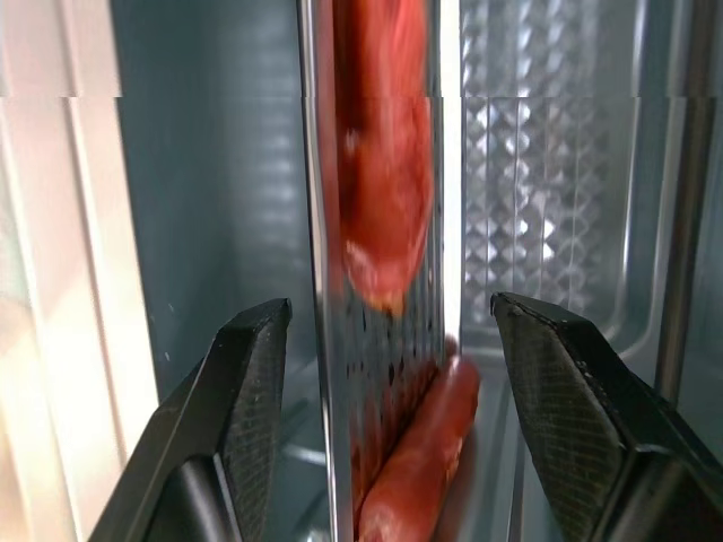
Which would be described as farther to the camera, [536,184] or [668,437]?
[536,184]

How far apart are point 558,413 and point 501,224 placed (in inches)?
8.82

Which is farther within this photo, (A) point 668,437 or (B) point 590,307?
(B) point 590,307

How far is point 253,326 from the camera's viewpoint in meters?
0.08

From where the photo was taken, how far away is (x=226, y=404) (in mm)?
64

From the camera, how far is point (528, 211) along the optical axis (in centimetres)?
27.6

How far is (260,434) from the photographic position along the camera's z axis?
0.238 feet

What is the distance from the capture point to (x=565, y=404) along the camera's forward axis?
69 millimetres

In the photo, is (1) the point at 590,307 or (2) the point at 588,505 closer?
(2) the point at 588,505

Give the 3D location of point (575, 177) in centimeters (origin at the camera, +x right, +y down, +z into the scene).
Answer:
(13.0, -5.5, 26.3)

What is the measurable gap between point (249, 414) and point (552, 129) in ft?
0.84

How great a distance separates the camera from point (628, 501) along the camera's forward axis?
58 millimetres

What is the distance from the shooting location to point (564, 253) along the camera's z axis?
27.3cm

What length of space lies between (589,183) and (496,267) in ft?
0.24

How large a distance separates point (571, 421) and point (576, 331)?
1.5 centimetres

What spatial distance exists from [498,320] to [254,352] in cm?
5.7

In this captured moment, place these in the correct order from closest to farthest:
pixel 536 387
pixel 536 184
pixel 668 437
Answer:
1. pixel 668 437
2. pixel 536 387
3. pixel 536 184

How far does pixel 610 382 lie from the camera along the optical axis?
0.207 feet

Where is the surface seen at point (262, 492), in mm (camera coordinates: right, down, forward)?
(-15, 36, 72)

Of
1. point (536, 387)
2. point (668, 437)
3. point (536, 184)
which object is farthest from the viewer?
point (536, 184)

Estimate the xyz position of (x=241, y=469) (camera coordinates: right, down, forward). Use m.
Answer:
(-0.017, 0.029, 0.065)

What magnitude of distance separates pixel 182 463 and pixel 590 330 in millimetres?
65

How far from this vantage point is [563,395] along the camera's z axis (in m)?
0.07
